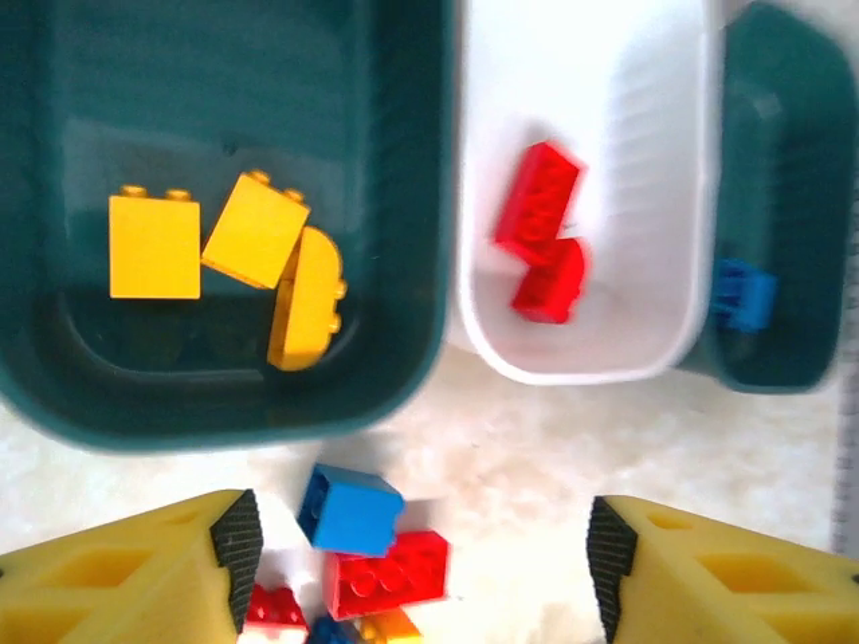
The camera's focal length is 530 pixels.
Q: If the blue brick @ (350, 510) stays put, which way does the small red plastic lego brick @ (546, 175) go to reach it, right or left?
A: Left.
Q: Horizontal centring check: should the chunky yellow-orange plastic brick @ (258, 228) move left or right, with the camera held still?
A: Right.
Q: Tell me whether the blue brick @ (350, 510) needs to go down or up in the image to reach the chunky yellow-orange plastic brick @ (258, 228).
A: Up.
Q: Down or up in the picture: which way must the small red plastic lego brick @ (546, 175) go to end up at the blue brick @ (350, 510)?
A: Down.
